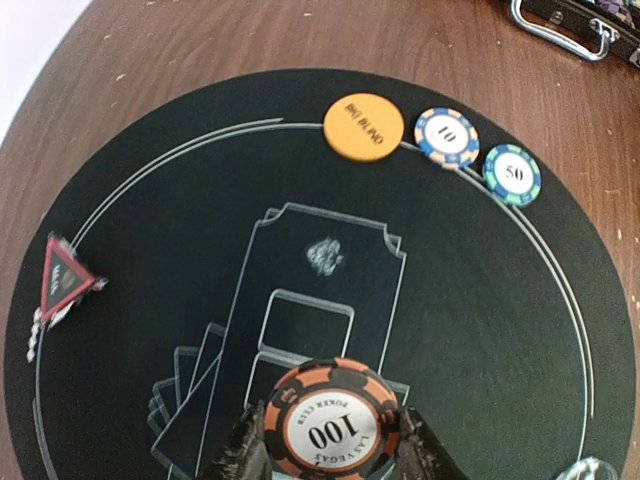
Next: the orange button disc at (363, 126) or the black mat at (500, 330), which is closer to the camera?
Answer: The black mat is in front.
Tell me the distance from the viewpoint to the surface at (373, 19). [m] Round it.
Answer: 0.23 metres, roughly.
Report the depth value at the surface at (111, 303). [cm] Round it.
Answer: Approximately 19 centimetres.
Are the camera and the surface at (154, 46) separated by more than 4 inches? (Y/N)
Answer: Y
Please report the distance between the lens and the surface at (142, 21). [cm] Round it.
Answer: The surface at (142, 21) sits about 25 centimetres away.
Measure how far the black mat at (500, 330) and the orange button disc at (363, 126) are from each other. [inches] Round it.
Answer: That's roughly 6 inches.
